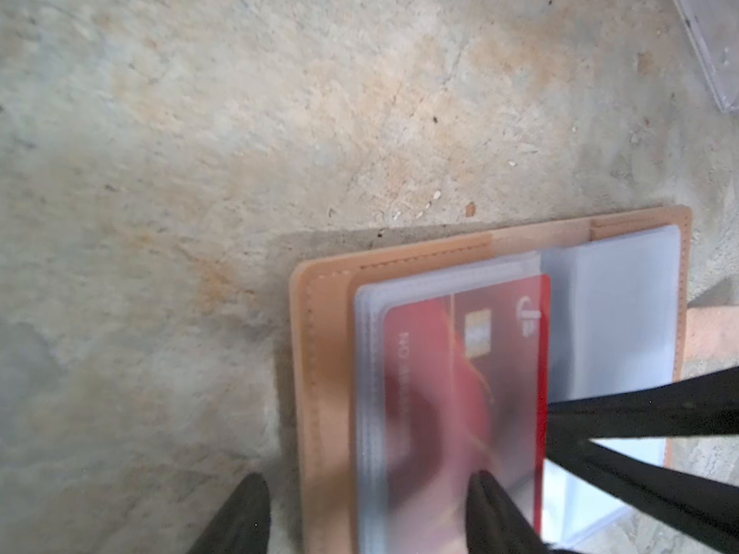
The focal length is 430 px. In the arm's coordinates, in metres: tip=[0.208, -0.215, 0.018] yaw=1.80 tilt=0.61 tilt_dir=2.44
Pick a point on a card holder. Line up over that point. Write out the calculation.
Card holder: at (322, 371)
Spot straight below the gripper: (338, 467)
Offset right in the image ≈ -0.004 m
Offset up in the image ≈ 0.023 m
Image right, in the arm's axes = (cos(yaw), sin(yaw)) = (cos(1.80), sin(1.80)) = (-0.227, 0.974)
Image up, in the arm's axes = (-sin(yaw), cos(yaw)) = (-0.974, -0.227)
Move = offset right × image right + offset up × image up = -0.004 × (-0.227, 0.974) + 0.023 × (-0.974, -0.227) = (-0.021, -0.009) m
Target = tip + move = (0.208, -0.215) + (-0.021, -0.009) = (0.187, -0.224) m
Distance to move = √((-0.021)² + (-0.009)²) = 0.023 m
Already lined up (within 0.02 m)? 0.023 ≥ 0.02, so no
